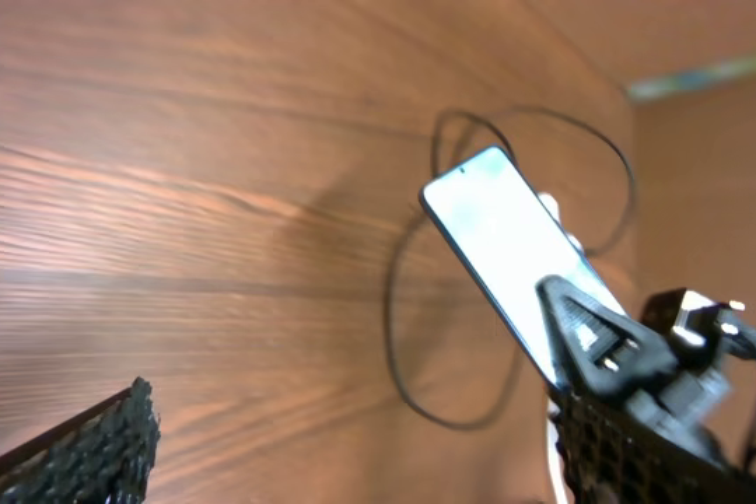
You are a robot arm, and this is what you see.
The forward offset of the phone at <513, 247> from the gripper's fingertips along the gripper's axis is 20.5 centimetres.
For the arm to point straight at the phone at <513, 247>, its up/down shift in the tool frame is 5.9 centimetres down.
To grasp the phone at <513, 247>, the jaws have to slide right.
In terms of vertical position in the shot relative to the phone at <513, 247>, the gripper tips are further down.
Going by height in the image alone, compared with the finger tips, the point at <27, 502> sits lower.
